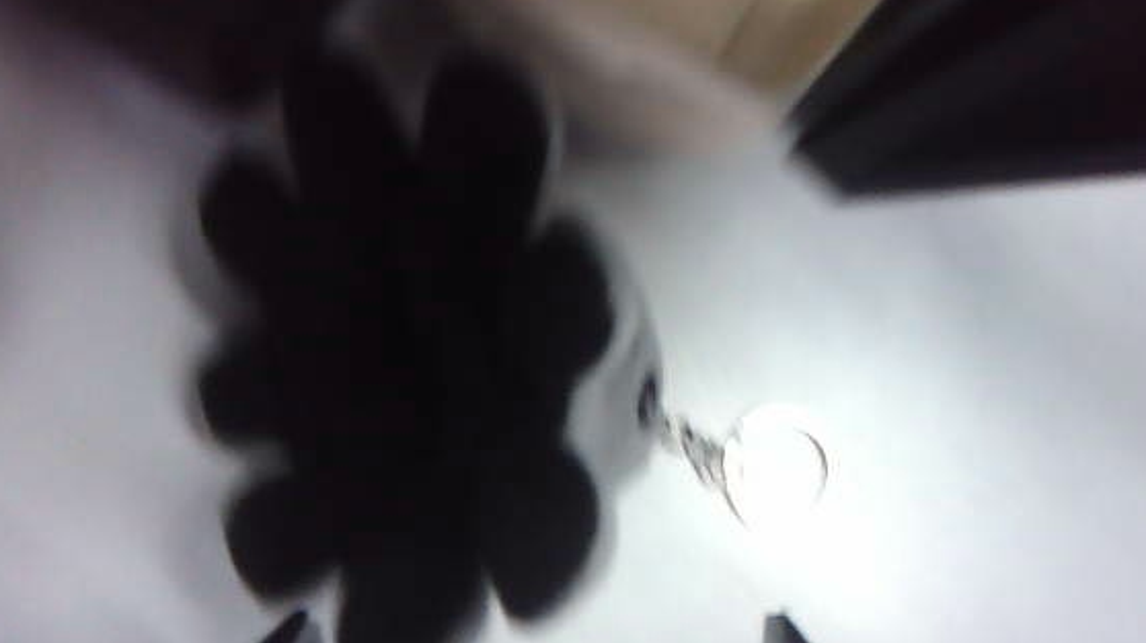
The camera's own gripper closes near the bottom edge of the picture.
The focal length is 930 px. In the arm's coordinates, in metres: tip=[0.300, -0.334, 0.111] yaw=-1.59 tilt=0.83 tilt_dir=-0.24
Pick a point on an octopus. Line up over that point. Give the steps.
Octopus: pixel (409, 399)
Where the gripper would land: (516, 616)
Error right in the image ≈ -0.015 m
Error up in the image ≈ 0.028 m
Image right, in the arm's axes = (cos(yaw), sin(yaw)) = (cos(-1.59), sin(-1.59)) = (-0.019, -1.000)
Image up, in the arm's axes = (-sin(yaw), cos(yaw)) = (1.000, -0.019)
Move = error right × image right + error up × image up = -0.015 × (-0.019, -1.000) + 0.028 × (1.000, -0.019) = (0.028, 0.014) m
New position = tip + move = (0.300, -0.334) + (0.028, 0.014) = (0.328, -0.320) m
Distance to move = √(0.028² + 0.014²) = 0.031 m
Lined up before the move (within 0.02 m)? 0.031 ≥ 0.02, so no
